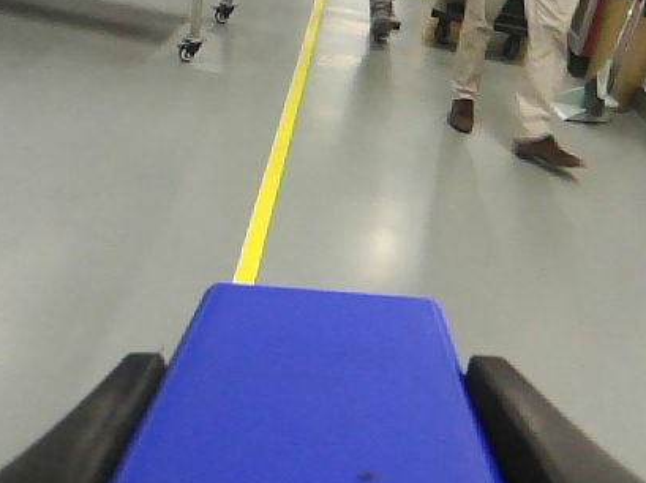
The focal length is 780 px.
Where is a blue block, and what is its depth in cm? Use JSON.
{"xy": [311, 472], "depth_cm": 9.3}
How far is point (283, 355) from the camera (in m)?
0.114
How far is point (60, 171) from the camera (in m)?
2.339
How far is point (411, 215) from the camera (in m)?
2.485
